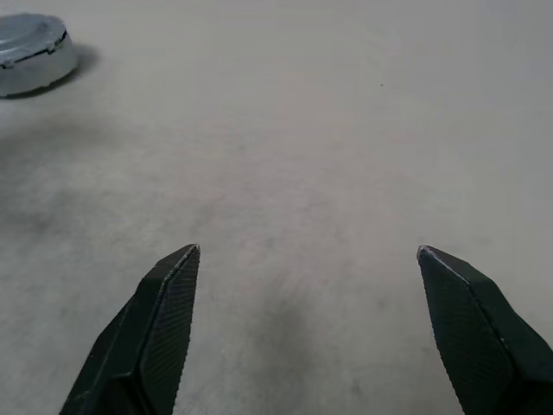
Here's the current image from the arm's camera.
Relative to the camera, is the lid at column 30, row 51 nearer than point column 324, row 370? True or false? False
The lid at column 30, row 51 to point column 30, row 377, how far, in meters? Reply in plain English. A straight line from the lid at column 30, row 51 to point column 30, row 377 would be 0.226 m long.
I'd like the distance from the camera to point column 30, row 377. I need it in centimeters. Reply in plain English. The z-distance from the camera to point column 30, row 377 is 12.4 cm.
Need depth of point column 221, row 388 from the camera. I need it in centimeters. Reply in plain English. Point column 221, row 388 lies at roughly 12.0 cm from the camera.
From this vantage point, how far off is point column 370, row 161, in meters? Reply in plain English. Seen from the camera, point column 370, row 161 lies at a depth of 0.194 m.
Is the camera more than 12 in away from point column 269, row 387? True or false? False
